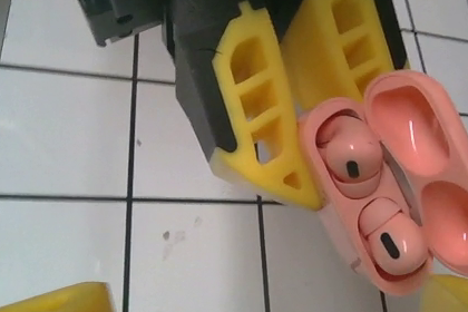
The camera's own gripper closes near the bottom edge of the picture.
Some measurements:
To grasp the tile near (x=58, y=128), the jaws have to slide left.
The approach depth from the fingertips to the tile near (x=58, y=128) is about 22.1 cm.
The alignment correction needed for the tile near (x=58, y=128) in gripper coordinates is 14.6 cm left and 6.3 cm down.
